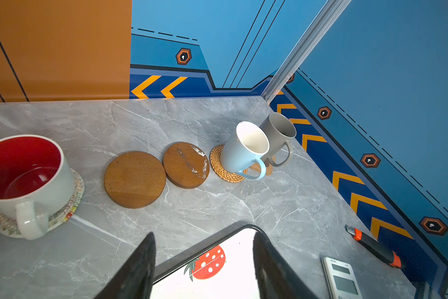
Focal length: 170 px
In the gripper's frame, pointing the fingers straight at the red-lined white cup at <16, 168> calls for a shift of 27.1 centimeters to the left and 4.7 centimeters down.
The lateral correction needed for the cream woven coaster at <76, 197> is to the left.
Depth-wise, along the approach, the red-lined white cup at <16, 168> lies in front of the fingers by 14.4 centimeters.
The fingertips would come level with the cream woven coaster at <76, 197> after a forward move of 15.0 centimeters.
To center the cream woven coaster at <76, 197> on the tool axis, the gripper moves 20.8 centimeters to the left and 10.3 centimeters down.
